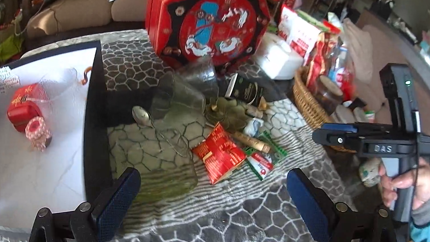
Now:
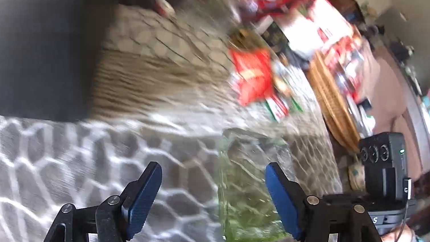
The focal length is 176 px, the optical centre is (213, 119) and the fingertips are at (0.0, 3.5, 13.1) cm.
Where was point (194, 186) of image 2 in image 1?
out of view
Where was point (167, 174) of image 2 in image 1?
out of view
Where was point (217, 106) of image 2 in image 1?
[205, 194]
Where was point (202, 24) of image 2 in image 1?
[179, 115]
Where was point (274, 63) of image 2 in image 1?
[248, 126]
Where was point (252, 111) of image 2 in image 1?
[236, 182]
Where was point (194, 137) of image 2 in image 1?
[192, 222]
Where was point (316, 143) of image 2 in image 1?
[310, 173]
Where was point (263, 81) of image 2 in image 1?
[238, 151]
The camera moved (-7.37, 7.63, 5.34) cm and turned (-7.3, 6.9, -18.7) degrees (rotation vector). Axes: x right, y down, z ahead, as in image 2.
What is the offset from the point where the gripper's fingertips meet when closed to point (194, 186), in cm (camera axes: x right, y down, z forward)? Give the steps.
Match in image 1: out of view, so can't triangulate
Depth ≈ 13.8 cm
Right of the camera ≈ -1.6 cm
Down from the camera ≈ 5.5 cm
From the fingertips = (right, down, depth) − fingertips = (-1.6, 5.5, 13.8) − (0.0, 3.5, 13.1) = (-1.6, 2.0, 0.7) cm
Between the fingers? no
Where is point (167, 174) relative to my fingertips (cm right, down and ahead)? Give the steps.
Match in image 1: out of view, so can't triangulate
Depth ≈ 13.0 cm
Right of the camera ≈ -3.6 cm
Down from the camera ≈ 4.4 cm
From the fingertips = (right, down, depth) − fingertips = (-3.6, 4.4, 13.0) − (0.0, 3.5, 13.1) = (-3.6, 0.9, -0.1) cm
Between the fingers? maybe
